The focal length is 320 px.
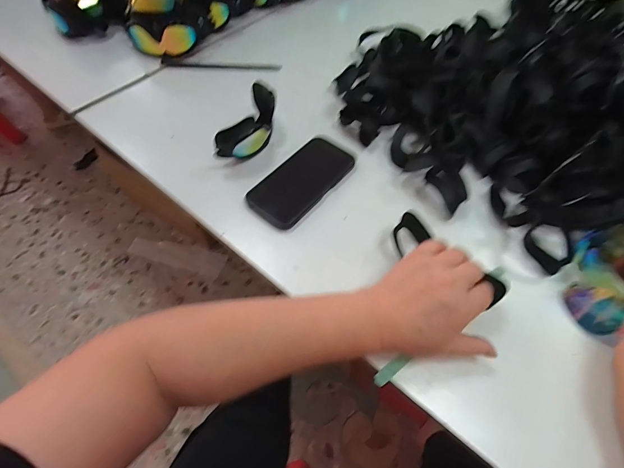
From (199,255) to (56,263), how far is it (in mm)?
502

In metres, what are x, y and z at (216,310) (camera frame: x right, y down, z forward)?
(-0.081, 0.065, 0.274)

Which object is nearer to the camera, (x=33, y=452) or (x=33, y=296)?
(x=33, y=452)

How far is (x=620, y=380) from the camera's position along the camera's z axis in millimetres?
310

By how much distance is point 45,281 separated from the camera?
116.7cm

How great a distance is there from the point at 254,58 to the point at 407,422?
1056mm

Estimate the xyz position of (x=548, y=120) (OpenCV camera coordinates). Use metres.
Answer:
(0.325, -0.156, 0.442)

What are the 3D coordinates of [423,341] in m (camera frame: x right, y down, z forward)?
(0.103, 0.099, 0.295)

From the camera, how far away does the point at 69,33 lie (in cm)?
59.7

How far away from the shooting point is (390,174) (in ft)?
1.531

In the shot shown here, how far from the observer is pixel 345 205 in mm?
440

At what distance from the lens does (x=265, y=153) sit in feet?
1.599

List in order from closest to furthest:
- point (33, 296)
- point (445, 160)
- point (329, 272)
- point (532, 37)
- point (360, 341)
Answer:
point (360, 341) < point (329, 272) < point (445, 160) < point (532, 37) < point (33, 296)

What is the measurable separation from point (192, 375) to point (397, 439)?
0.911m

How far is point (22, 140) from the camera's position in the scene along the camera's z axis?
4.742ft

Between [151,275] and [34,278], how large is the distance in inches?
15.73

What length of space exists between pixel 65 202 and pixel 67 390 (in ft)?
4.597

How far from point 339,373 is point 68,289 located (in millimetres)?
1006

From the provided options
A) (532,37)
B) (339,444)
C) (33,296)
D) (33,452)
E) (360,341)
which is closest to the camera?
(33,452)

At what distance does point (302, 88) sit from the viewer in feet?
2.606

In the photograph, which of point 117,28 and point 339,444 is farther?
point 339,444

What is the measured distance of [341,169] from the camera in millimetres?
465
